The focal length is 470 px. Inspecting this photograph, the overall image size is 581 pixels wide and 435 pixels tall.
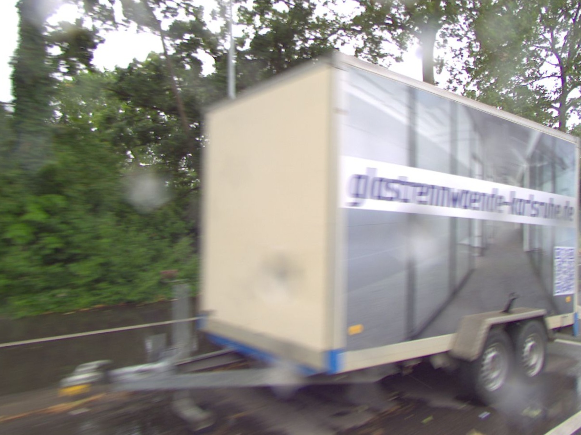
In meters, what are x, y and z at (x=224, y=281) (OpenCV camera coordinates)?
(-0.62, 0.59, 4.45)

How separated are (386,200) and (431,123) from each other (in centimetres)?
83

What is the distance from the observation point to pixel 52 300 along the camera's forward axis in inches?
282

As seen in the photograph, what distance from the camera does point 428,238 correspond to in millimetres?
3916

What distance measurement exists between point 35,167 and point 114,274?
217 centimetres

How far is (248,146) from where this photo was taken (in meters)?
4.24

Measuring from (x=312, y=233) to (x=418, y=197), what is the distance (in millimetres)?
946

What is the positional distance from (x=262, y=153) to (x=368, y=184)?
40.7 inches

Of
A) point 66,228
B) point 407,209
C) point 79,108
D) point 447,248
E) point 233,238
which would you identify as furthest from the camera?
point 79,108

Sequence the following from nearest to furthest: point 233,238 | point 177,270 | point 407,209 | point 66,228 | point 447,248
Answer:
point 177,270
point 407,209
point 447,248
point 233,238
point 66,228

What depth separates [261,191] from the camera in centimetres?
405

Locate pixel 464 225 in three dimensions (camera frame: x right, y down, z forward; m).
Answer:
(1.53, 0.07, 4.24)

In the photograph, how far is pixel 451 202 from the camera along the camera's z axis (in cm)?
415

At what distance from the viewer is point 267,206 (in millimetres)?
3974

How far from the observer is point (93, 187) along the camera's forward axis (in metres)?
9.28

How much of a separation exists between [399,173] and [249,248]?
1.41m

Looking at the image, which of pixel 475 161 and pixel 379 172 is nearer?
pixel 379 172

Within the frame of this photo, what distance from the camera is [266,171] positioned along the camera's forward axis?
4.01 metres

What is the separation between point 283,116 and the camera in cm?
383

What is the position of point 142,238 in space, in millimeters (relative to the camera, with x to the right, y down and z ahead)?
(-3264, 449, 10343)

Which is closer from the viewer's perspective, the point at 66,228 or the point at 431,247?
the point at 431,247

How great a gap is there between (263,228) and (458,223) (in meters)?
1.68

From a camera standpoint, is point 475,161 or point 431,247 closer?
point 431,247
